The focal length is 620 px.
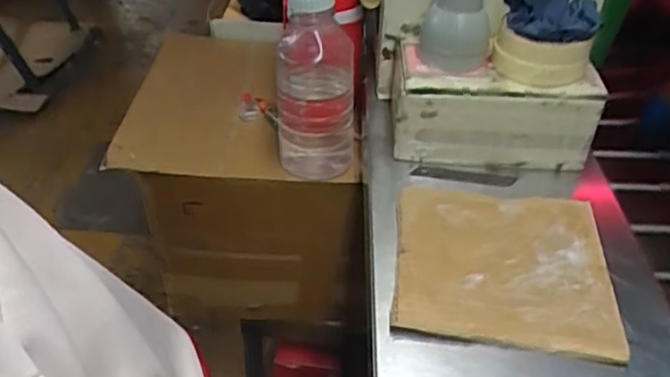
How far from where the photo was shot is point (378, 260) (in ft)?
1.78

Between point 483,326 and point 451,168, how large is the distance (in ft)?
0.69

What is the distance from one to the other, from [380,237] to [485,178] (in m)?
0.14

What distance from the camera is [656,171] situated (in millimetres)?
761

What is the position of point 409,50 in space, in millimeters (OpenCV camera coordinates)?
(80, -150, 673)

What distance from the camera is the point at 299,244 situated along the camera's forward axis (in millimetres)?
841

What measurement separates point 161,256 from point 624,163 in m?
0.62

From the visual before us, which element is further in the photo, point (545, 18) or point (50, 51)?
point (50, 51)

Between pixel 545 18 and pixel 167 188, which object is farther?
pixel 167 188

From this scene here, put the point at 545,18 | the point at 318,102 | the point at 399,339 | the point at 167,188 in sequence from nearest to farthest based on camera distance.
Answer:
the point at 399,339 → the point at 545,18 → the point at 318,102 → the point at 167,188

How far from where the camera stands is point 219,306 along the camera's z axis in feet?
3.04

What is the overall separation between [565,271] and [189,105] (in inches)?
20.83

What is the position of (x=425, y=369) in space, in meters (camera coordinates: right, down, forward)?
(0.066, 0.131, 0.455)

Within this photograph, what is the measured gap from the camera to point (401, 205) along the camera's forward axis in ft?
1.92

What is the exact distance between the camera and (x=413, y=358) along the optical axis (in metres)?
0.46

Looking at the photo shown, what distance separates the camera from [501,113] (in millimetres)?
605

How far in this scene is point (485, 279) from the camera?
51.4 cm

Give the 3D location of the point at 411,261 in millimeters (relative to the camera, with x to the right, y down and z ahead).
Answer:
(65, 62, 529)

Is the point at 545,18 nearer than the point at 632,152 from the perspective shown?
Yes

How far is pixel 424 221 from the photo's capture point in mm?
565

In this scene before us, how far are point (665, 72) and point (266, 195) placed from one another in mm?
613

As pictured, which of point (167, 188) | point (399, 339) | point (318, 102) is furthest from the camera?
point (167, 188)

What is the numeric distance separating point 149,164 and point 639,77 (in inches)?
28.28
